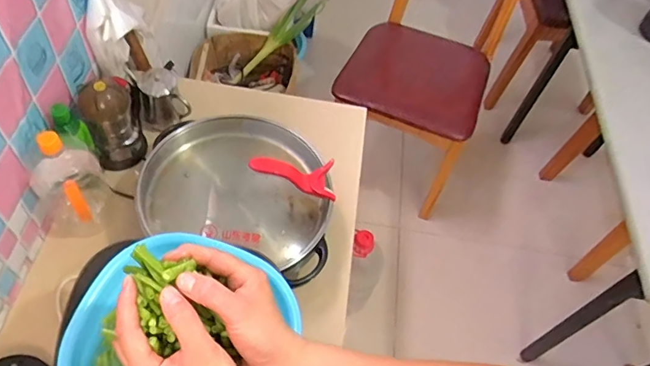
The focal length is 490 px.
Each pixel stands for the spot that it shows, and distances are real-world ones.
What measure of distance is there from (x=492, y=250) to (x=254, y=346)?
1752 mm

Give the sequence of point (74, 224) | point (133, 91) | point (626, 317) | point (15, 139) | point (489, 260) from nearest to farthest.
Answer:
point (15, 139) < point (74, 224) < point (133, 91) < point (626, 317) < point (489, 260)

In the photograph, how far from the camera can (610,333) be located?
5.981ft

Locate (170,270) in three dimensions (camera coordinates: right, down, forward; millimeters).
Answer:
(-121, 69, 367)

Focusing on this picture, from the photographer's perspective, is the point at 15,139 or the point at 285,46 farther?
the point at 285,46

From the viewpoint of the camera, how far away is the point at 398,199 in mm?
2122

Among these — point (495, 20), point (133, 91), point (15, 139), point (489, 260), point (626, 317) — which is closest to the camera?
point (15, 139)

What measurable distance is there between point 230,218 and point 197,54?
3.257 ft

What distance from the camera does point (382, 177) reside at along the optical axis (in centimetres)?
203.7

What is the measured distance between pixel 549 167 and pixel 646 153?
97.7 cm

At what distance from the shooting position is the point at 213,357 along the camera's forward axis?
13.68 inches

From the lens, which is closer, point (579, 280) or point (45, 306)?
point (45, 306)

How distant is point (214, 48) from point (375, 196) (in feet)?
3.034

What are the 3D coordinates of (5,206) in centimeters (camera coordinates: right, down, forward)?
(-54.7, 3.9, 77.7)

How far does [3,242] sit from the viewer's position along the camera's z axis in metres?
0.788

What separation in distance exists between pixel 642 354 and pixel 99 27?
6.575 ft

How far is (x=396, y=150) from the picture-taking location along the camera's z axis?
1977mm

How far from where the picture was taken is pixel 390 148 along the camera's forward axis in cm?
196.2

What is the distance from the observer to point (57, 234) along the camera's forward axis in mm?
935

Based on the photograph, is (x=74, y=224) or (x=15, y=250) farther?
(x=74, y=224)

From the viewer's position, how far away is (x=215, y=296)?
0.365 metres

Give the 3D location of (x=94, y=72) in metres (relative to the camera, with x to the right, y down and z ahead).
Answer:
(-0.518, -0.247, 1.057)

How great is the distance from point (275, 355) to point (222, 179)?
675 millimetres
